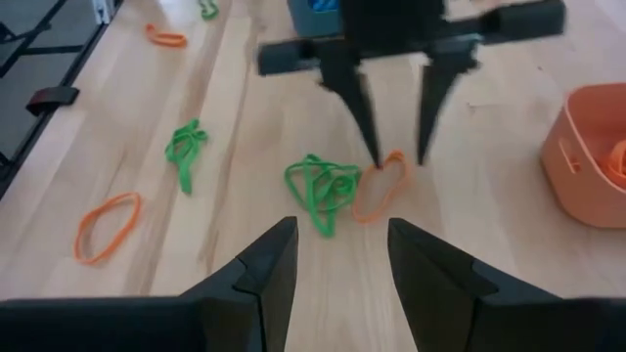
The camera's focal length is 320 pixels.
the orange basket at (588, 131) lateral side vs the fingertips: Right.
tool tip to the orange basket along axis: 7 inches.
